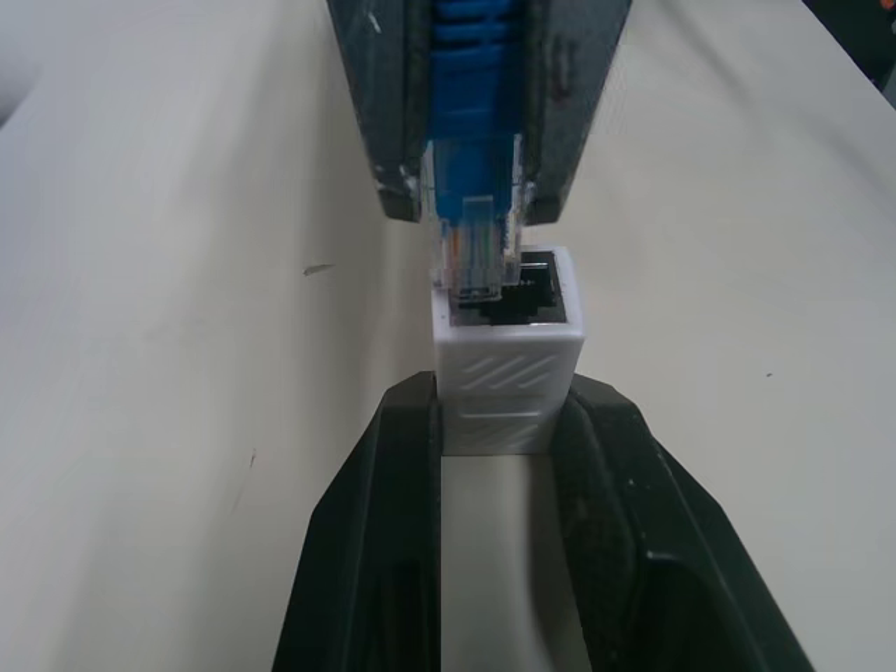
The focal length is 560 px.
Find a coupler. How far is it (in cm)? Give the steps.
Pixel: (507, 367)
Edges: (436, 355), (582, 347)
Size in pixels = sqrt((582 - 436)**2 + (355 - 347)**2) = 146 px
Real size ~ 2.0 cm
Depth = focal length * real size / size in pixels = 560 * 2.0 / 146 = 7.7 cm
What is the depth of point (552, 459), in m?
0.092
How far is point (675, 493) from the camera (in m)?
0.064
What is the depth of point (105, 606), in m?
0.085
